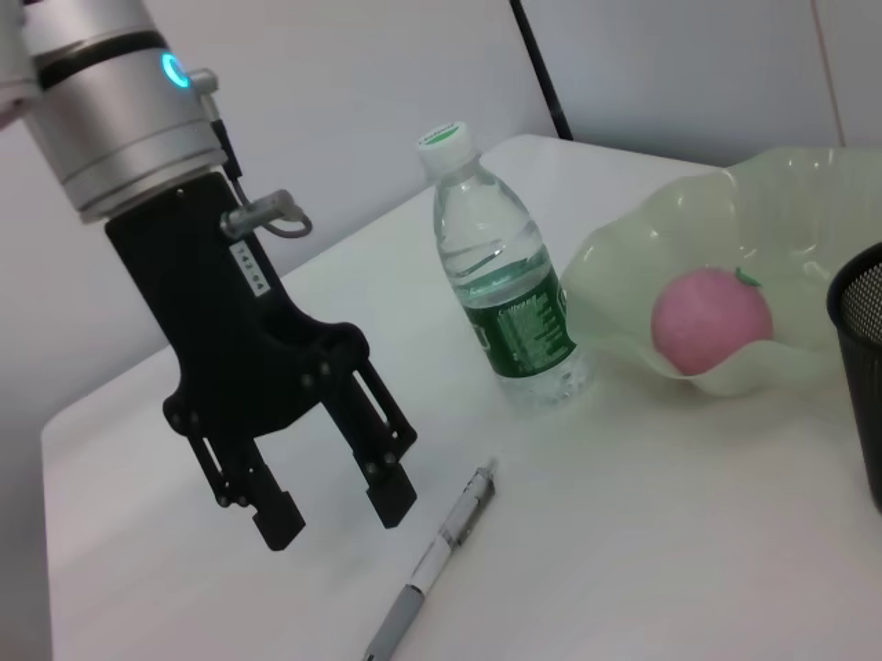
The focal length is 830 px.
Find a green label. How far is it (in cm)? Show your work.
Pixel: (525, 335)
Edge pixels: (484, 349), (564, 312)
Size in the image = sqrt((564 - 484)**2 + (349 - 312)**2) = 88 px
True size ~ 5.2 cm
Distance from the camera = focal length * true size / size in the image = 830 * 5.2 / 88 = 49.0 cm
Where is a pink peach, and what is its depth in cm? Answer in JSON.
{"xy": [710, 316], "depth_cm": 43.4}
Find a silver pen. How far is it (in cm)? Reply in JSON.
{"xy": [437, 554], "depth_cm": 44.1}
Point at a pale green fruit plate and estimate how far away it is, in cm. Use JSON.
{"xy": [772, 233], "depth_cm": 53.9}
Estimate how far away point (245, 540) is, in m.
0.528
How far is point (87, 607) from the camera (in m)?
0.539
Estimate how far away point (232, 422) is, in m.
0.358
